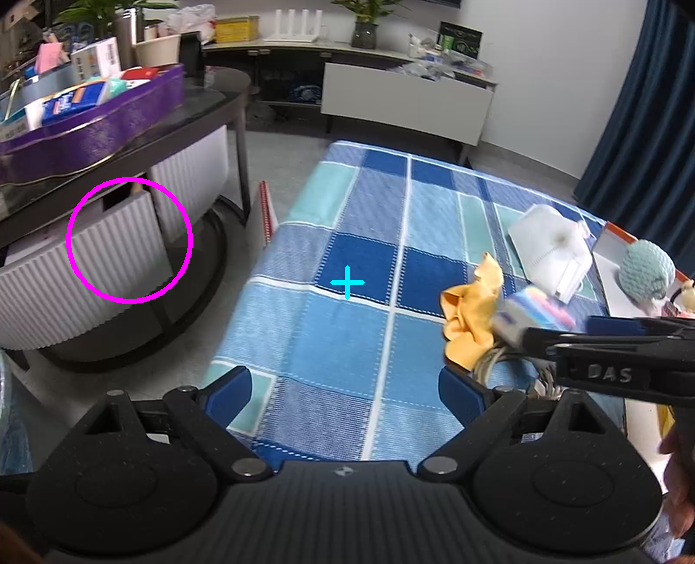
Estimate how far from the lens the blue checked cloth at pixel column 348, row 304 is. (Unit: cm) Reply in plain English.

About 23.2 centimetres.

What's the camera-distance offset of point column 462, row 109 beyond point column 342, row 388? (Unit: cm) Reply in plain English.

Looks like 77.8 centimetres.

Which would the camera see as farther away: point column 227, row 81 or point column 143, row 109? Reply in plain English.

Point column 227, row 81 lies farther out.

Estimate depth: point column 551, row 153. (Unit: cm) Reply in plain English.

The camera is 138.3 centimetres from point column 551, row 153.

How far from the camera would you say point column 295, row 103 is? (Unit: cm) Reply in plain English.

I'd say 116.5 centimetres.

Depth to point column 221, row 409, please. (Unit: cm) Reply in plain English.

10.3 centimetres, roughly.

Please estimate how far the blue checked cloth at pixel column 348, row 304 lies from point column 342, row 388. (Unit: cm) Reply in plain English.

It comes to 6.6 centimetres.

